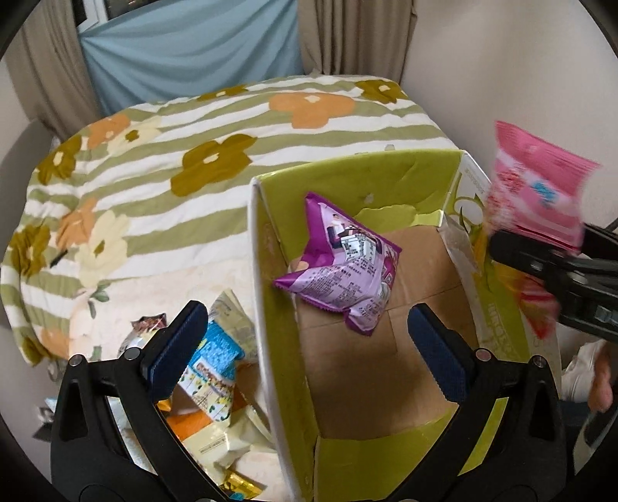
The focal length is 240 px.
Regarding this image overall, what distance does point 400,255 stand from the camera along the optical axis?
29.2 cm

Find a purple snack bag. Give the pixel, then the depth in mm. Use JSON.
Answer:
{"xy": [342, 266], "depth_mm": 193}

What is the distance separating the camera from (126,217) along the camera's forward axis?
1.844ft

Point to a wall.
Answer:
(521, 77)

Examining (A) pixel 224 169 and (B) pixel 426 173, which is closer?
(B) pixel 426 173

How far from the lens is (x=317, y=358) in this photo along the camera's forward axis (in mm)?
237

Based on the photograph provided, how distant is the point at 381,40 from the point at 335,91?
49.4cm

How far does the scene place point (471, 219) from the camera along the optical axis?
238mm

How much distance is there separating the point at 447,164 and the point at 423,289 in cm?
15.5

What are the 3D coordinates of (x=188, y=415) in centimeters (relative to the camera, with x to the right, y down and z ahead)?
(-12.2, 18.1, 16.6)

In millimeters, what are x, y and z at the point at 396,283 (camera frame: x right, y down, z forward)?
(108, 58, 276)

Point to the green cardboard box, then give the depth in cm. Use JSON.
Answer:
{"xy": [267, 270], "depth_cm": 18.7}

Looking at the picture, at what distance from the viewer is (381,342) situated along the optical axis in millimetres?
244

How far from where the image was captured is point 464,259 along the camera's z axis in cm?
25.9

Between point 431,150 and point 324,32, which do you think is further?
point 324,32

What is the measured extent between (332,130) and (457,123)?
556mm

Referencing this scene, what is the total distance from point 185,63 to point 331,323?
139.4cm

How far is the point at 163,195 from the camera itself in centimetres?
59.7

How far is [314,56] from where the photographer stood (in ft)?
3.056

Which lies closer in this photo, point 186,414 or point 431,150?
point 186,414

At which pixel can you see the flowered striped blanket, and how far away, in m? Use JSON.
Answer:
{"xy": [192, 154], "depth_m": 0.656}
